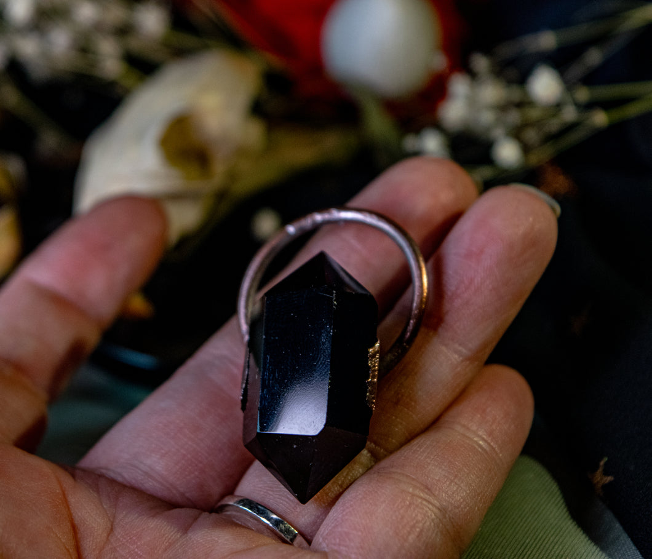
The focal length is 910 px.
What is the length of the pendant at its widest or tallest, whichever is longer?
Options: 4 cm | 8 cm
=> 4 cm
